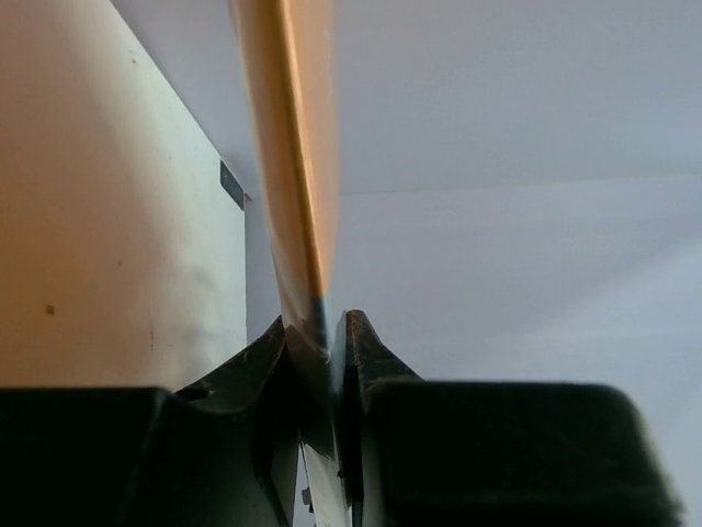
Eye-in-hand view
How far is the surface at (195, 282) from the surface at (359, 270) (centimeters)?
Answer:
30.9
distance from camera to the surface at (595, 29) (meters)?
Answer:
0.366
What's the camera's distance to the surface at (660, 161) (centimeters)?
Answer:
64.8
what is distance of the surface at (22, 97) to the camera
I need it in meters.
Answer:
0.213
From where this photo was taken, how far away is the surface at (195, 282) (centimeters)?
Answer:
42.9
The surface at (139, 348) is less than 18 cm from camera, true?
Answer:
no
